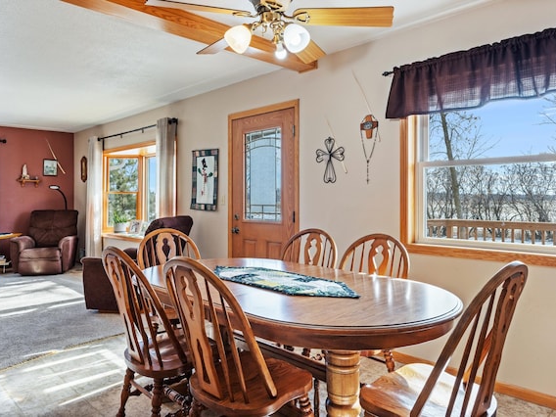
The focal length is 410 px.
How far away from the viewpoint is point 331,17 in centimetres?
211

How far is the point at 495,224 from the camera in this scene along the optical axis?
2.69 m

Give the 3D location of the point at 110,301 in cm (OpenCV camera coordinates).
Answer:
(-170, 94, 420)

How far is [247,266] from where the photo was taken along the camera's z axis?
101 inches

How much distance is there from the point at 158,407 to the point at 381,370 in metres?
1.66

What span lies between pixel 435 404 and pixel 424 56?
92.1 inches

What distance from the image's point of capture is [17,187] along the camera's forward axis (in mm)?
7228

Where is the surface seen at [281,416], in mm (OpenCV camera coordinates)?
(20, 1142, 2256)

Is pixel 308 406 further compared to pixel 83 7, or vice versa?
pixel 83 7

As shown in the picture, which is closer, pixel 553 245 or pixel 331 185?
pixel 553 245

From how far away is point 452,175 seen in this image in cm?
291

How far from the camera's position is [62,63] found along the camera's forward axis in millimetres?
3903

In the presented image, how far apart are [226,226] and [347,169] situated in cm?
172

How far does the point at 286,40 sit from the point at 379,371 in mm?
2243

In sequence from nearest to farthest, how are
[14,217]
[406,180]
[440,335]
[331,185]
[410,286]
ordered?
[440,335], [410,286], [406,180], [331,185], [14,217]

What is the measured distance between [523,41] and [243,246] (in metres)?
3.03

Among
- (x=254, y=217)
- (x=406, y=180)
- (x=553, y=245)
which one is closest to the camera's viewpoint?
(x=553, y=245)

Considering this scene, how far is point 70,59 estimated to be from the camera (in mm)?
3792

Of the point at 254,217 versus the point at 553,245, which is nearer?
the point at 553,245

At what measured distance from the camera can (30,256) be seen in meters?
6.37

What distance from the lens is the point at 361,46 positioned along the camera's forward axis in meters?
3.30

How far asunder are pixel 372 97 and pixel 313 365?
6.99ft

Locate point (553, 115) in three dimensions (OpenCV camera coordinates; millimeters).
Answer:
(1660, -557, 2431)
